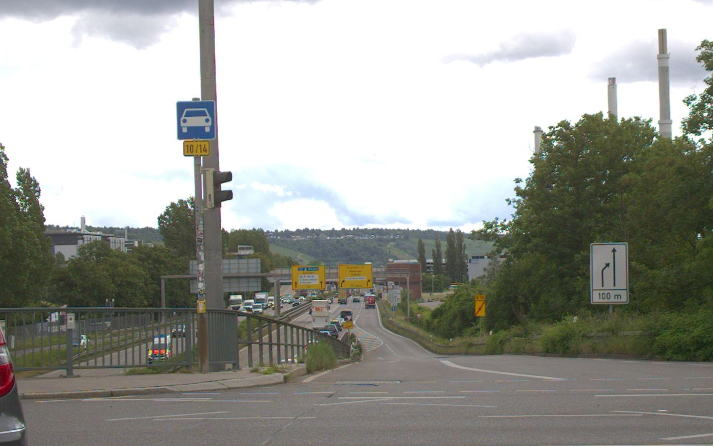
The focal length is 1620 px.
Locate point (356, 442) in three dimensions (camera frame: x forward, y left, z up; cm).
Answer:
(1265, 0, -169)

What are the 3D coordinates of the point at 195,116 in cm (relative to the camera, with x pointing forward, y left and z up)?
(2507, 248, 162)

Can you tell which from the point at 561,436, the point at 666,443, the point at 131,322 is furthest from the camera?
the point at 131,322

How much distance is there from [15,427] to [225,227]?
2034 centimetres

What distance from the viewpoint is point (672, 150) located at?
7920 centimetres

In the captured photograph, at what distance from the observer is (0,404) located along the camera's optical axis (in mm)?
7518

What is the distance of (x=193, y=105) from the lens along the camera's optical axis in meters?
25.1

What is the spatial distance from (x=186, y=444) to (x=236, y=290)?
1505cm

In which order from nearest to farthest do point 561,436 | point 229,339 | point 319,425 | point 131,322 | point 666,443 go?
point 666,443
point 561,436
point 319,425
point 131,322
point 229,339

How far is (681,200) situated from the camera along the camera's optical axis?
55.0 m

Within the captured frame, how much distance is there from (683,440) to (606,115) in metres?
67.3

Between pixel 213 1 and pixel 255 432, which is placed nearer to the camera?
pixel 255 432

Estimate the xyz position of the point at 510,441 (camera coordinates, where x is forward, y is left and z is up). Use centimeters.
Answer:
(1244, -118, -167)

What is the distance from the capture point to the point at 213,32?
91.9ft

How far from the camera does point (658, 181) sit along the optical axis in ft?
220

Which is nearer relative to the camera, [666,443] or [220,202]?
[666,443]

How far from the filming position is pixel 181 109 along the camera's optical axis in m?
25.0

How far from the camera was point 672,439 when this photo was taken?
41.1 ft

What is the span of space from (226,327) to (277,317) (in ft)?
21.1

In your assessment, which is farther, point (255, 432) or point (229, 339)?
point (229, 339)

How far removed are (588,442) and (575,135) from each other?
67449 millimetres

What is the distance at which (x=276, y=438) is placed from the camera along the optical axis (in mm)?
13110

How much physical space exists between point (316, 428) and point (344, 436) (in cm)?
110
